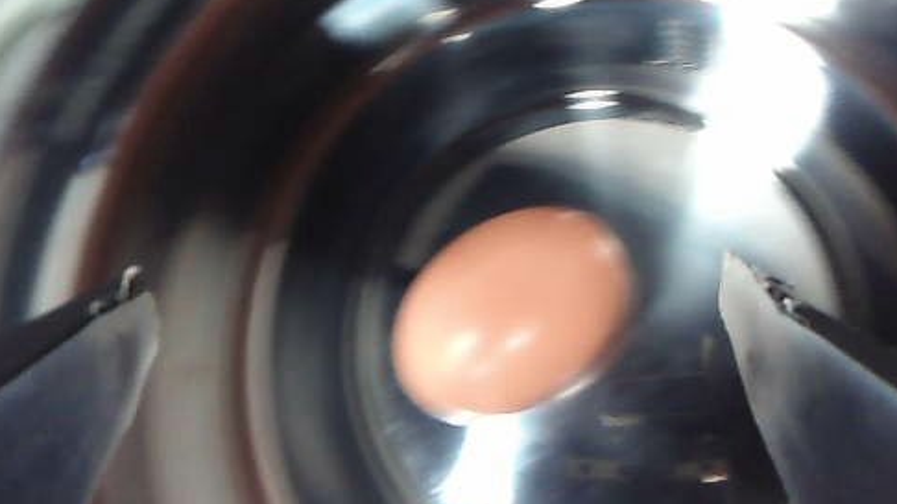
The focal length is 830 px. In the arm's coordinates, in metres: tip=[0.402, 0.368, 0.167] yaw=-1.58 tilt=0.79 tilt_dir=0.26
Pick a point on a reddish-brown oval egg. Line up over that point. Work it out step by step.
Reddish-brown oval egg: pixel (515, 314)
Going straight down, the gripper lands at: (509, 342)
Gap right in the picture ≈ 0.002 m
Gap up in the picture ≈ 0.005 m
Picture right, in the arm's axes = (cos(yaw), sin(yaw)) = (cos(-1.58), sin(-1.58)) = (-0.009, -1.000)
Picture up, in the arm's axes = (-sin(yaw), cos(yaw)) = (1.000, -0.009)
Move = gap right · picture right + gap up · picture up = 0.002 · (-0.009, -1.000) + 0.005 · (1.000, -0.009) = (0.005, -0.002) m
Target = tip + move = (0.402, 0.368) + (0.005, -0.002) = (0.407, 0.366) m
Distance to move = √(0.005² + (-0.002)²) = 0.005 m
Already lined up (within 0.02 m)? 0.005 < 0.02, so yes
